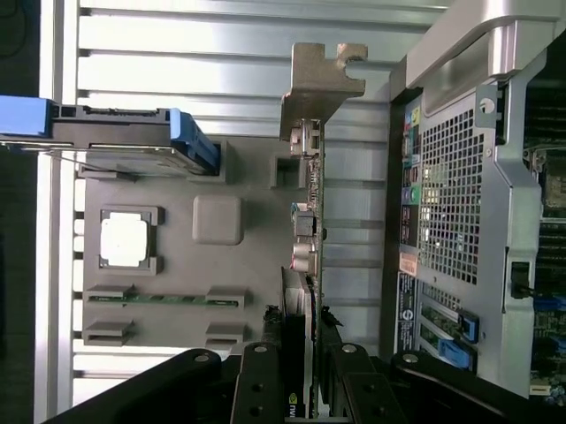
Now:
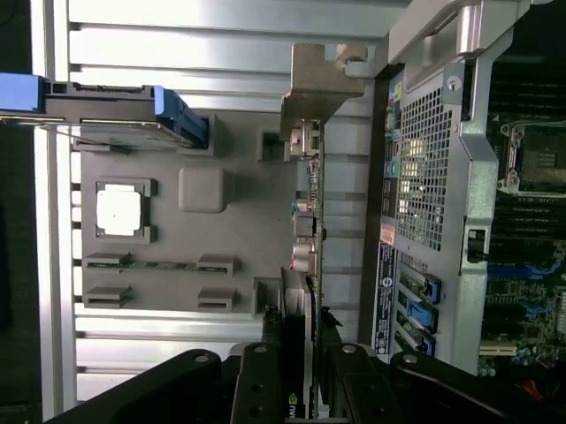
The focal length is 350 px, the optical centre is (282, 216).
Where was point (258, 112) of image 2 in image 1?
[270, 138]
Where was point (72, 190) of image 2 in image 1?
[75, 218]
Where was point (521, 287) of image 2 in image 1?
[550, 319]
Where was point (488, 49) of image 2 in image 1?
[522, 71]
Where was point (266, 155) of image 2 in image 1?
[280, 182]
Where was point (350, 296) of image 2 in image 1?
[368, 330]
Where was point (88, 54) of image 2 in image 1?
[97, 80]
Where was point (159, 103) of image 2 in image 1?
[175, 127]
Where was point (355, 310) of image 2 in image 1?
[373, 345]
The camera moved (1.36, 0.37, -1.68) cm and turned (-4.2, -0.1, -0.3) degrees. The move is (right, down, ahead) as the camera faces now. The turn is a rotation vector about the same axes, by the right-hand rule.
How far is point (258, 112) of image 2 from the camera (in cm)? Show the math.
Same point in image 1: (270, 138)
Lens distortion: small
Without the rotation = (270, 138) rotated by (4.2, 0.1, 0.3) degrees = (271, 111)
Disparity in x = 271 - 258 = 13 px
Pixels from centre = 271 - 282 = -11 px
Depth = (focal length × move right - pixels from centre × move ahead) / disparity = (350 × 1.36 - (-11) × (-1.68)) / 13 = (476 - 18.48) / 13 = 457.52 / 13 = 35.2 cm
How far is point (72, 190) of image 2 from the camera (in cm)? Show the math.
Same point in image 1: (75, 218)
Lens distortion: small
Without the rotation = (75, 218) rotated by (4.2, 0.1, 0.3) degrees = (75, 191)
Disparity in x = 75 - 72 = 3 px, too small to triangulate
Depth ≈ 35.7 cm
